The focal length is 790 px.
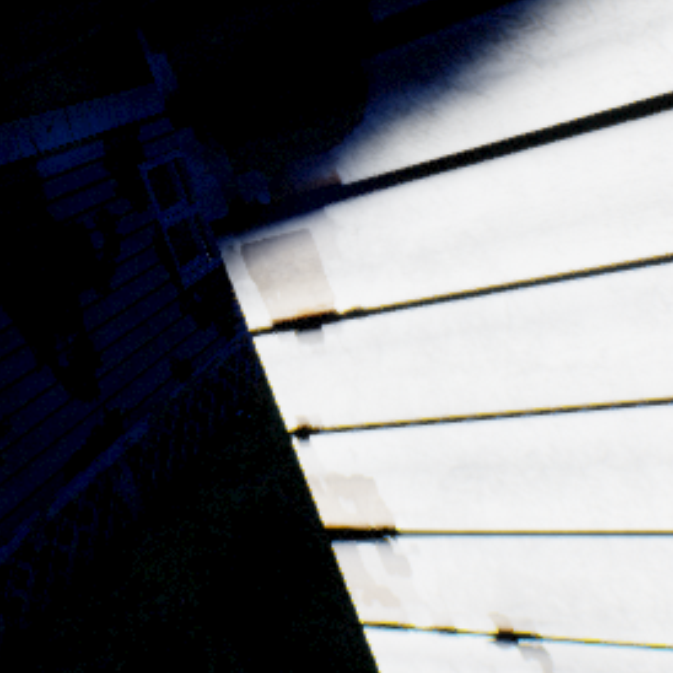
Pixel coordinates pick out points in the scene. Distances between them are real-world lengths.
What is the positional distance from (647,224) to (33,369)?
6.72 m

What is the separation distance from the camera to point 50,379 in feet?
24.1

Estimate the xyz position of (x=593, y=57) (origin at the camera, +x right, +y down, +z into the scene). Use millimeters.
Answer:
(394, -441, 1266)

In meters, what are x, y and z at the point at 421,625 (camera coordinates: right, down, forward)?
(0.15, 0.57, 1.88)

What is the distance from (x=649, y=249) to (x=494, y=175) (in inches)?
10.1

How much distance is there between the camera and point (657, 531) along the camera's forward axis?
1585 millimetres

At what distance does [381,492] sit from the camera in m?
1.78

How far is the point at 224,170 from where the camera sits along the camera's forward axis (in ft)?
5.21

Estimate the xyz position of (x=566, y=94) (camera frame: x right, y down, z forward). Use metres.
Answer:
(0.36, -0.39, 1.30)

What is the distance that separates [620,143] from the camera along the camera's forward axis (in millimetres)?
1312

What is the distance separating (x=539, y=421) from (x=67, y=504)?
6.76 m

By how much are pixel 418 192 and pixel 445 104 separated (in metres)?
0.17

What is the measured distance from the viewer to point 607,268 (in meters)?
1.41

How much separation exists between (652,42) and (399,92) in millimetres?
391

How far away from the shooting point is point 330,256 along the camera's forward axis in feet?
5.20

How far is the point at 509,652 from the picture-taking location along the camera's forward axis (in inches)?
71.6

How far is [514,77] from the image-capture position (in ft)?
4.32

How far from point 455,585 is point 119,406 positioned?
22.3ft
